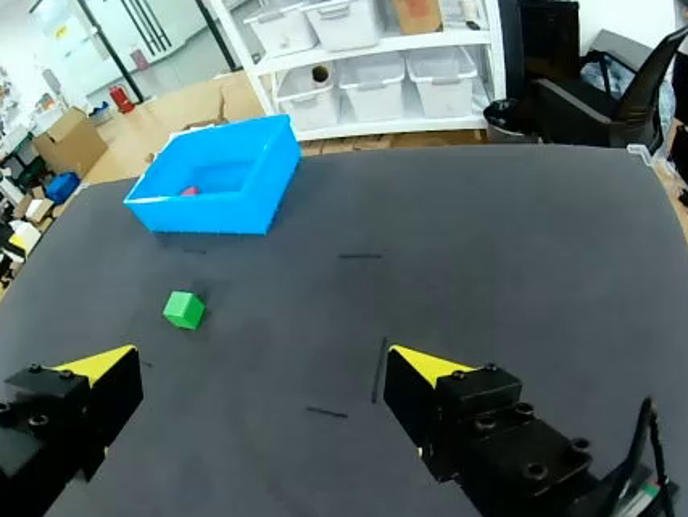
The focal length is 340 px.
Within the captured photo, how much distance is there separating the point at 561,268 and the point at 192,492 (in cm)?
38.8

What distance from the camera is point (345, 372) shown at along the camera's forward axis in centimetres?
27.8

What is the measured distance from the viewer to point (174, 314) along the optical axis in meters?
0.324

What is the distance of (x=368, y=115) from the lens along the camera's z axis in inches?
58.79

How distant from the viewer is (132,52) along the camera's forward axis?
2.892 meters

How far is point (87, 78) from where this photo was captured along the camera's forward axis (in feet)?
10.167

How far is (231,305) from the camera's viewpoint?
35.0 cm

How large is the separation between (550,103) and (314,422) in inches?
39.82

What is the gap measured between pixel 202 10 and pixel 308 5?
2466mm

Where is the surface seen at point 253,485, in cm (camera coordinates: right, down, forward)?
(-6.3, 18.9, 22.8)

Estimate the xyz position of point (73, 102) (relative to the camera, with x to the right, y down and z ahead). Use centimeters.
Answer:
(-359.6, -212.8, 318.1)

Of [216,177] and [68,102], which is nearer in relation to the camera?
[216,177]

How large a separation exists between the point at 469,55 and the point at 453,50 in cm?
9.2

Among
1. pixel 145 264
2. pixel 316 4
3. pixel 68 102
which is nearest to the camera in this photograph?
pixel 145 264

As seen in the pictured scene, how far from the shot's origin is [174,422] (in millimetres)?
273

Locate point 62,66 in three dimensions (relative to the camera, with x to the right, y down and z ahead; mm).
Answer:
(-3702, -2612, 2868)

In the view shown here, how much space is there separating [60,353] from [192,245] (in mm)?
267

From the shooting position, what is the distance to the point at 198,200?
0.370 m

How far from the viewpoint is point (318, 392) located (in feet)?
0.895

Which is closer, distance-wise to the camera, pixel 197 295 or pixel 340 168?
pixel 197 295

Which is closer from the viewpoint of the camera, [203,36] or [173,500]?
[173,500]

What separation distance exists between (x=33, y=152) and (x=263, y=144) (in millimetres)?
4085

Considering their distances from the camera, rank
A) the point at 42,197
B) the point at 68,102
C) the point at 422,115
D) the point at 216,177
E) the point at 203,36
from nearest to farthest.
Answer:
the point at 216,177
the point at 422,115
the point at 42,197
the point at 203,36
the point at 68,102
